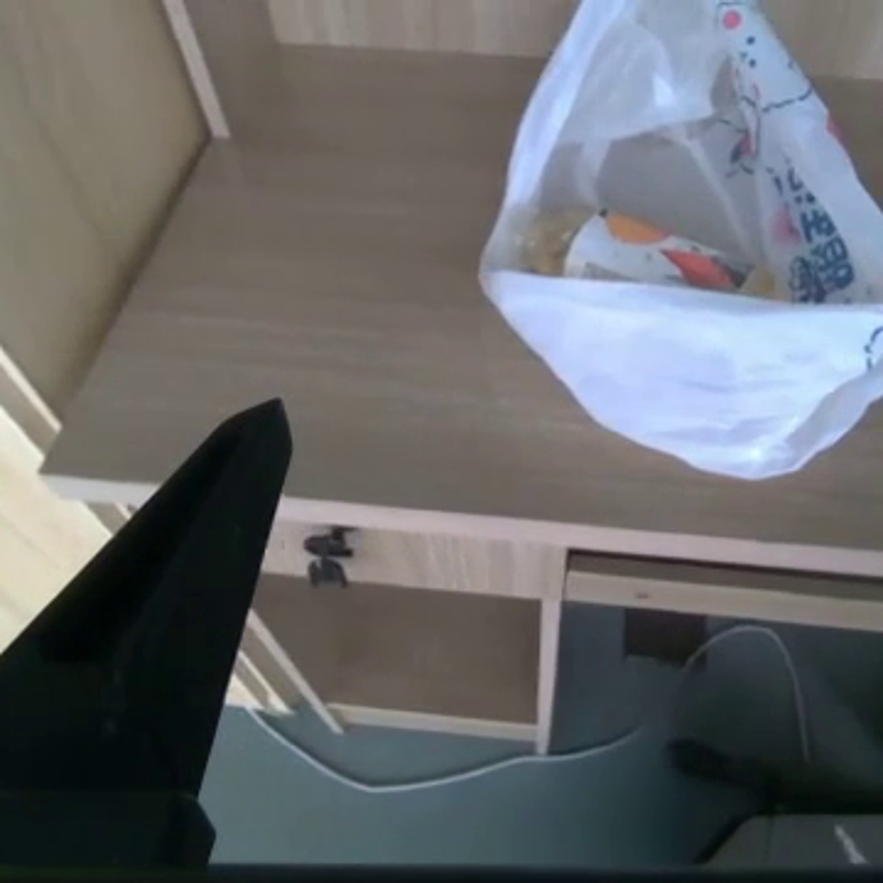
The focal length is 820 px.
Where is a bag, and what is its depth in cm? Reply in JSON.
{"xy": [675, 136], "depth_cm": 58.3}
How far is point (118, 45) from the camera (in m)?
0.530
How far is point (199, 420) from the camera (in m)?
0.497
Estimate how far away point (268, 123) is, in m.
0.658
